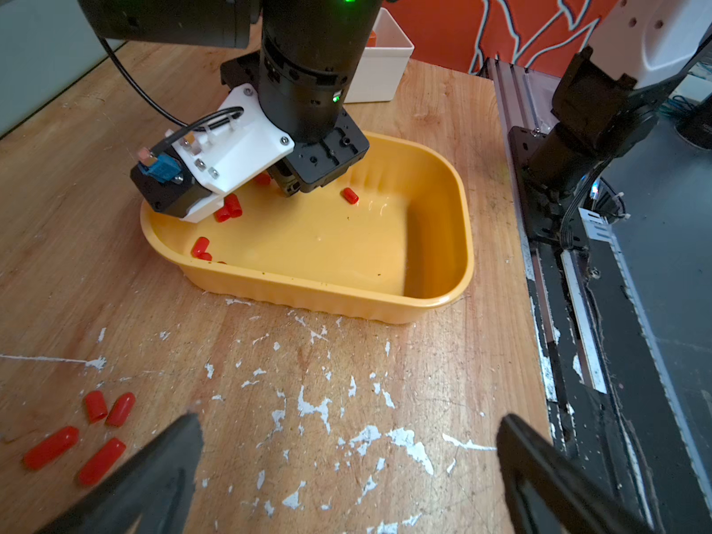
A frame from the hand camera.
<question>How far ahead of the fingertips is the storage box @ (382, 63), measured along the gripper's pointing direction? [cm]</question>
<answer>Along the gripper's pointing direction, the storage box @ (382, 63) lies ahead of the fingertips by 39.5 cm.</answer>
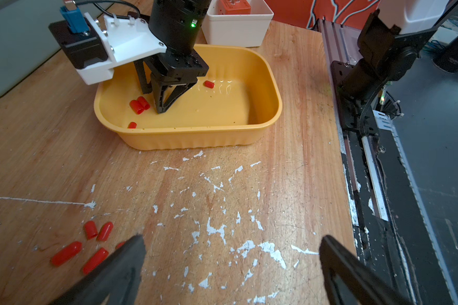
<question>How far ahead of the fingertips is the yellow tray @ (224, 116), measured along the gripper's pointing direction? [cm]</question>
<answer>Along the gripper's pointing direction, the yellow tray lies ahead of the fingertips by 23.7 cm.</answer>
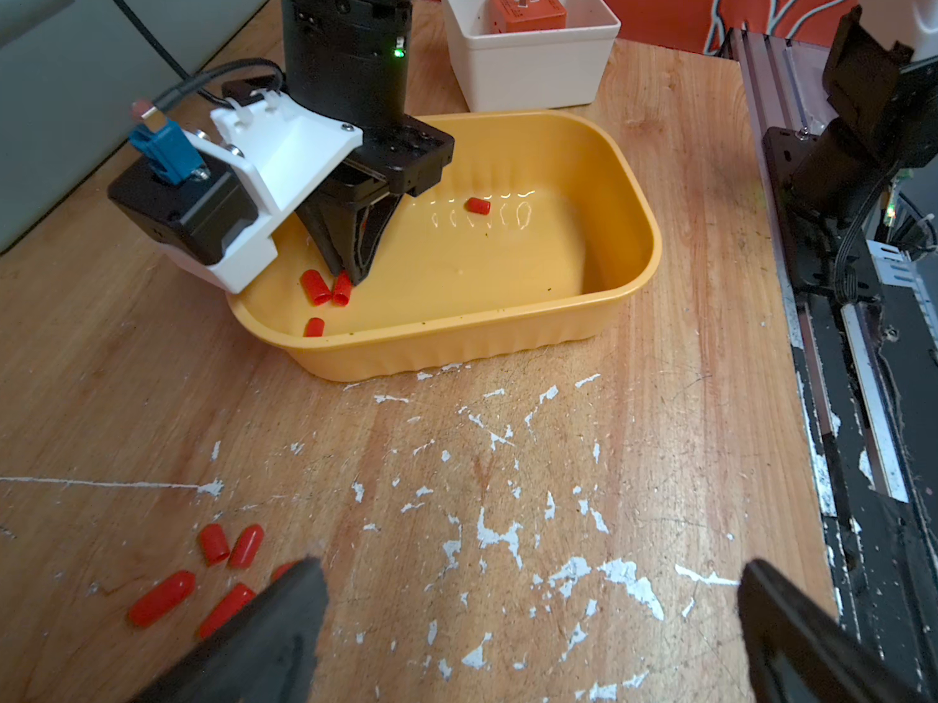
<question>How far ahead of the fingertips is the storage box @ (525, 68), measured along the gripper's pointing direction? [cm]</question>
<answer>Along the gripper's pointing direction, the storage box @ (525, 68) lies ahead of the fingertips by 38.2 cm.</answer>
